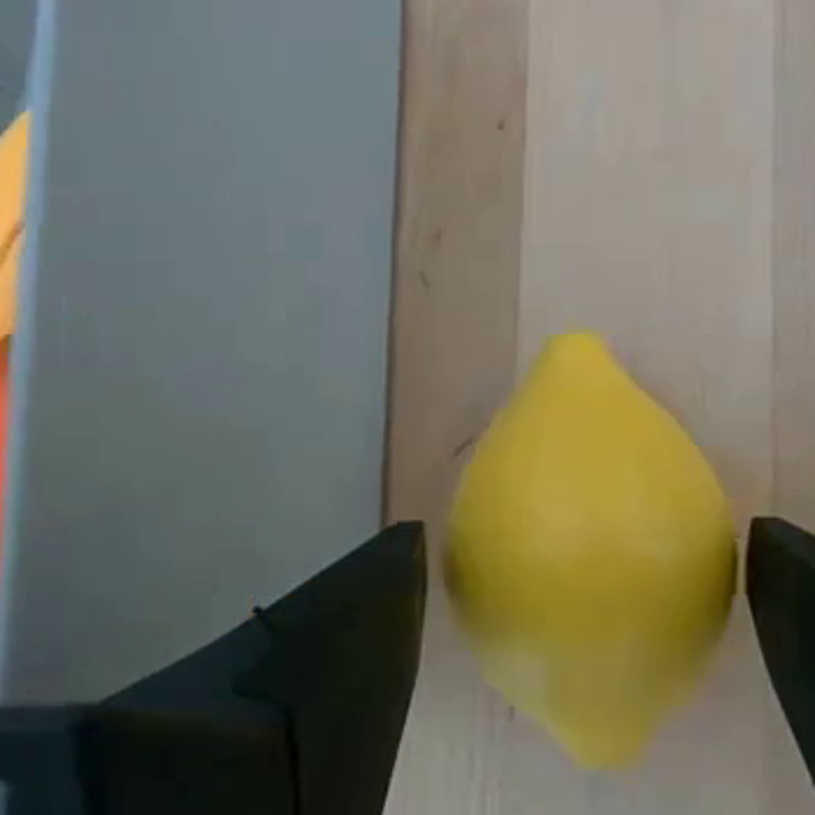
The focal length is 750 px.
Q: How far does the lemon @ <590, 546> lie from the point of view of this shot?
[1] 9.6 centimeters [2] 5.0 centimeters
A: 1
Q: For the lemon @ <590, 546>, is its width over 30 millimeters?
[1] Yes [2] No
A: 1
